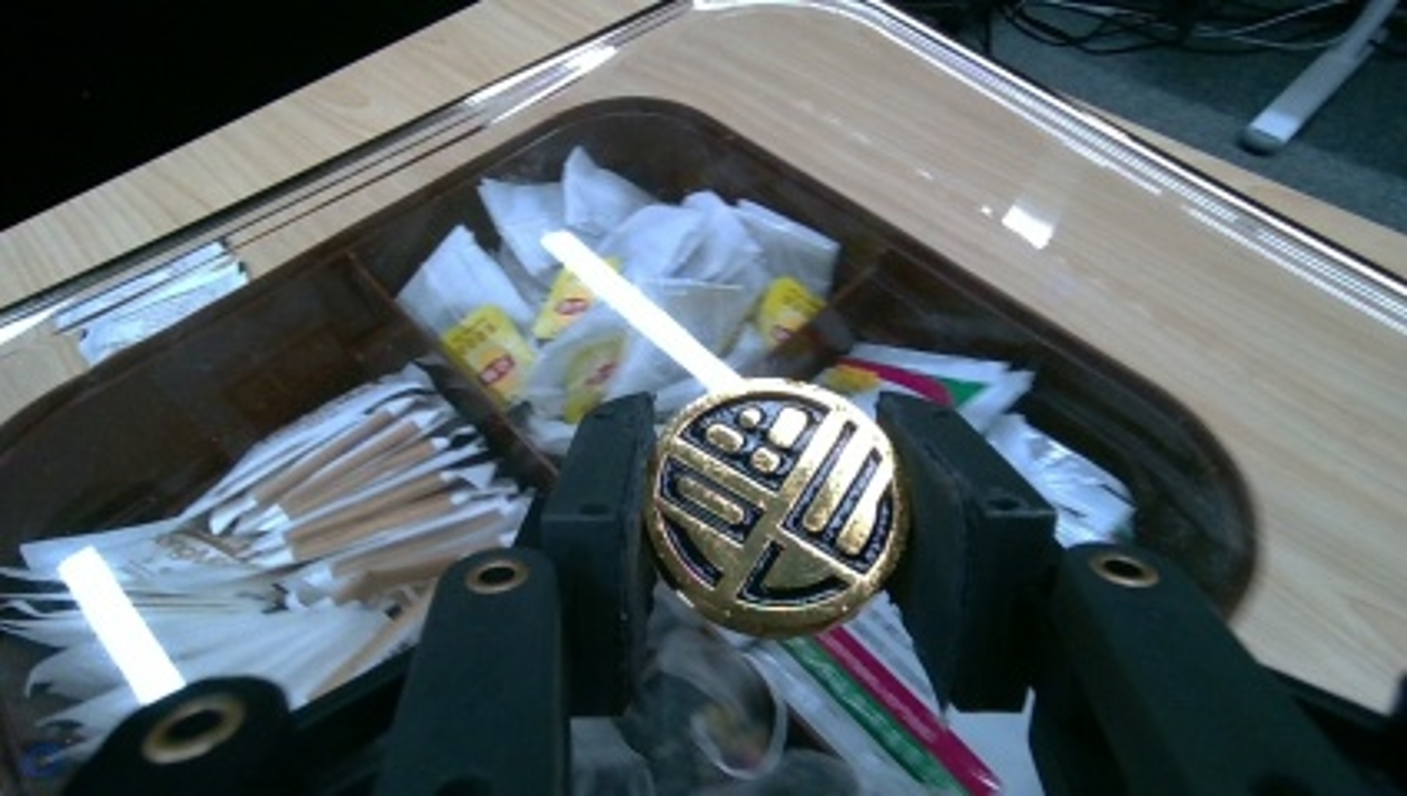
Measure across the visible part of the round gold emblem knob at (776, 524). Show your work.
Real span ≈ 3.1 cm
Edges: (776, 383), (776, 635)
Apparent span = 635 - 383 = 252 px
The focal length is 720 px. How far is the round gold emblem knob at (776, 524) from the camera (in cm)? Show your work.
Distance = focal length × real span / apparent span = 720 × 3.1 / 252 = 8.9 cm
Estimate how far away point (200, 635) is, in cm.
16.8
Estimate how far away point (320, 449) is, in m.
0.213
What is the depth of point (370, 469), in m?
0.208
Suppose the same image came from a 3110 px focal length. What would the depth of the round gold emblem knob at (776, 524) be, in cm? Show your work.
Distance = focal length × real span / apparent span = 3110 × 3.1 / 252 = 38.3 cm
